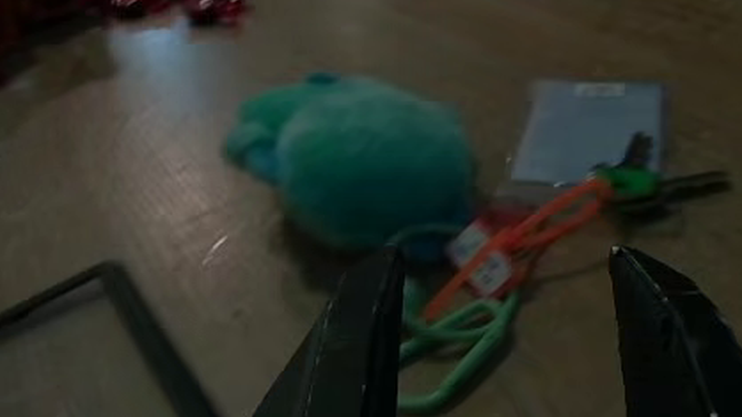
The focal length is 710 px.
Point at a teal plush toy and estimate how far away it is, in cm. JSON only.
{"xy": [370, 160], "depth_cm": 21.9}
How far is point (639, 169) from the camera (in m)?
0.269
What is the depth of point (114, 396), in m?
0.205
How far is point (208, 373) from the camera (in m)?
0.210
